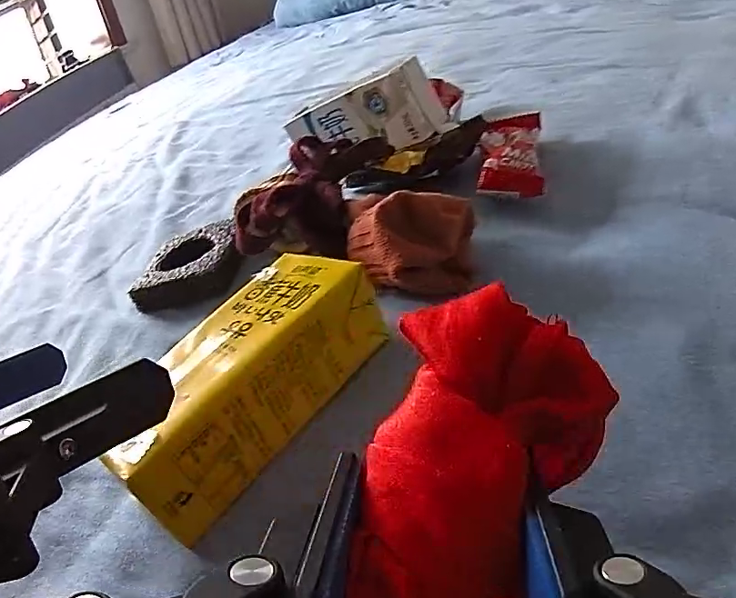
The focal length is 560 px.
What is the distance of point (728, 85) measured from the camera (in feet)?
1.252

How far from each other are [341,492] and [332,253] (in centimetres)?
21.4

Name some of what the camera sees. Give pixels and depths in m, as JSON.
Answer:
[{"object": "carton", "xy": [260, 391], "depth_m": 0.189}, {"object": "bunched red sock", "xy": [469, 445], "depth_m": 0.099}]

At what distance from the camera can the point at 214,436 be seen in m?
0.178

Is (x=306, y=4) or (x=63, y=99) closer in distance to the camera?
(x=306, y=4)

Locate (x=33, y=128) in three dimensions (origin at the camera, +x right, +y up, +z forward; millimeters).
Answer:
(-1317, 670, 1828)

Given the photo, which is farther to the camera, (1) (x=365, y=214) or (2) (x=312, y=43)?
(2) (x=312, y=43)

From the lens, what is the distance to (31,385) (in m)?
0.204

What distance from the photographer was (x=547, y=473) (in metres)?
0.105

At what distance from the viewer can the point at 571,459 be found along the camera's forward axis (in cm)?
10.8

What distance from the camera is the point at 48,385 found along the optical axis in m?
0.211

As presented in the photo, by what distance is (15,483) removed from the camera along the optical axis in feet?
0.302

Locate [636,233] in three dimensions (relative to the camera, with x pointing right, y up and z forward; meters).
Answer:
(0.129, 0.033, 0.247)

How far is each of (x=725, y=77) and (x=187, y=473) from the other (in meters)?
0.507

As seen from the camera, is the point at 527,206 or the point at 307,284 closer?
the point at 307,284

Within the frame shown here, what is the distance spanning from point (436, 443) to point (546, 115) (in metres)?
0.372

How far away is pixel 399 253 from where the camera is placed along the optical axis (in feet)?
0.742

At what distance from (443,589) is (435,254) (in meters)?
0.159
